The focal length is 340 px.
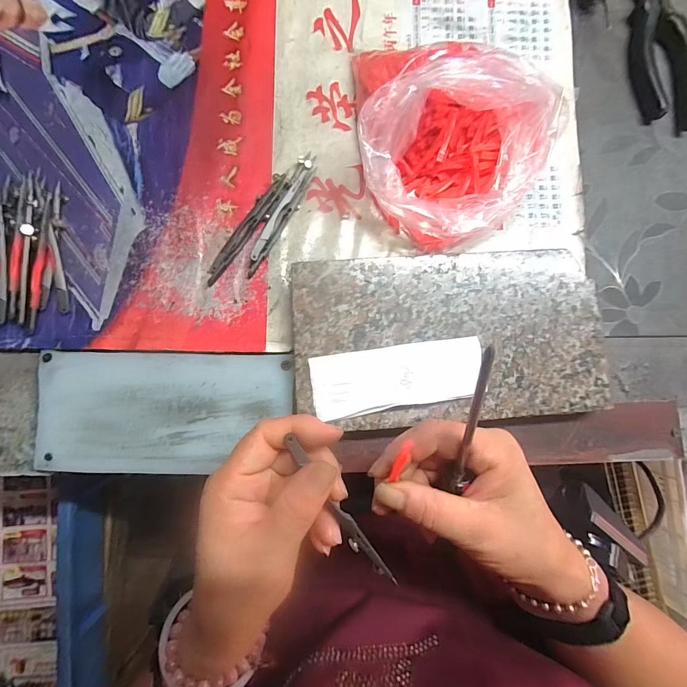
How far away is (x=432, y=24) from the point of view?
316 millimetres

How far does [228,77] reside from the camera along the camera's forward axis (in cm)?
30.4

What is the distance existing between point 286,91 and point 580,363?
0.341 metres

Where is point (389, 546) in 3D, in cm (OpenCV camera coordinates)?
(4.6, 20.0, 33.2)

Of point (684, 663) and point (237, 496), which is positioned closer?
point (237, 496)

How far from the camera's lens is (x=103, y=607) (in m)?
0.410

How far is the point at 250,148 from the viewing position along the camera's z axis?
29.9 cm

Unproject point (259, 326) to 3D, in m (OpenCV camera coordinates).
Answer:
(-0.070, -0.014, 0.283)

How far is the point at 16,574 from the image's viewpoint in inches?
16.63

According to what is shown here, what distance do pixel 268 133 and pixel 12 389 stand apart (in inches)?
11.88

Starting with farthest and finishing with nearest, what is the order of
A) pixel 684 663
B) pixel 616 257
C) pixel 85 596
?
1. pixel 85 596
2. pixel 616 257
3. pixel 684 663

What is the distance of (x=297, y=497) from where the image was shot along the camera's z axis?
0.558ft

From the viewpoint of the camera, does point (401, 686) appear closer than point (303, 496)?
No

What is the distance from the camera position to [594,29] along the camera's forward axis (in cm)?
31.9

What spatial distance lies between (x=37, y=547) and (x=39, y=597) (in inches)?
2.43

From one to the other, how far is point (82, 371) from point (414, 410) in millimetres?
264

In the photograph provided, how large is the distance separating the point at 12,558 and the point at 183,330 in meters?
0.424

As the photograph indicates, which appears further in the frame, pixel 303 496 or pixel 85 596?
pixel 85 596

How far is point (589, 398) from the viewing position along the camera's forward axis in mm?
261

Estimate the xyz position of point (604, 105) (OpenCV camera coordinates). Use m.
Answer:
(0.243, -0.222, 0.315)

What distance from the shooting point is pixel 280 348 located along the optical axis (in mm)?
280

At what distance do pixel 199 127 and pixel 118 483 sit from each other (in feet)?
1.464

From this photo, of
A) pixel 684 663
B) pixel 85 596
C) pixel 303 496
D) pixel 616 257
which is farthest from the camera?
pixel 85 596
